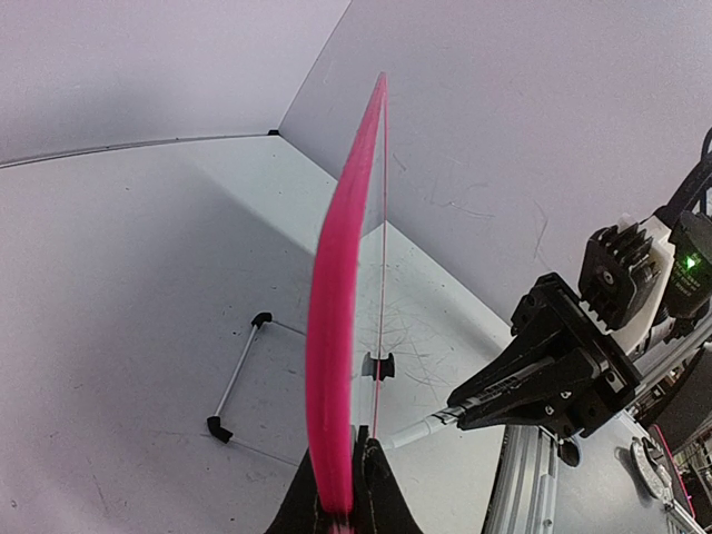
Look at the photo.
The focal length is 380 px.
Q: Tell which is farther away: the spot at pixel (48, 329) or the spot at pixel (664, 120). Use a full sentence.
A: Of the spot at pixel (48, 329) and the spot at pixel (664, 120), the camera is farther from the spot at pixel (664, 120).
Q: Tell which is farther away: the spot at pixel (164, 119) or the spot at pixel (154, 374). Use a full sentence.
A: Of the spot at pixel (164, 119) and the spot at pixel (154, 374), the camera is farther from the spot at pixel (164, 119).
Q: Tell which is farther away: the spot at pixel (629, 419) or the spot at pixel (162, 372). Use a full sentence.
A: Of the spot at pixel (629, 419) and the spot at pixel (162, 372), the camera is farther from the spot at pixel (629, 419).
Q: Quick one: depth of the spot at pixel (110, 513)? Use a full sentence.
A: Seen from the camera, the spot at pixel (110, 513) lies at a depth of 186 millimetres.
Q: If I drew a straight line from the spot at pixel (48, 329) to the spot at pixel (664, 120), how long would it be? Use a full sentence.
A: The segment joining the spot at pixel (48, 329) and the spot at pixel (664, 120) has a length of 956 millimetres.
Q: How much is the distance from the spot at pixel (154, 374) to the spot at pixel (162, 372)? Use a full sentence.
A: A string stretched from the spot at pixel (154, 374) to the spot at pixel (162, 372) would measure 9 millimetres.
Q: Can you measure the spot at pixel (164, 119) to the spot at pixel (629, 419)? Use a full sentence.
A: The distance of the spot at pixel (164, 119) from the spot at pixel (629, 419) is about 1228 millimetres.
